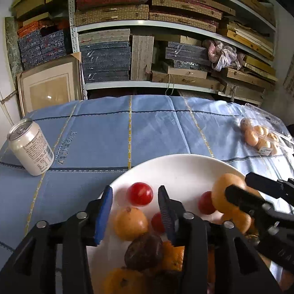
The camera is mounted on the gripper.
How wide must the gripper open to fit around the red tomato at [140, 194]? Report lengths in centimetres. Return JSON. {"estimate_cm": 3.0}
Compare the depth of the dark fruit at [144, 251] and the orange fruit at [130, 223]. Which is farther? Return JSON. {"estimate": "orange fruit"}
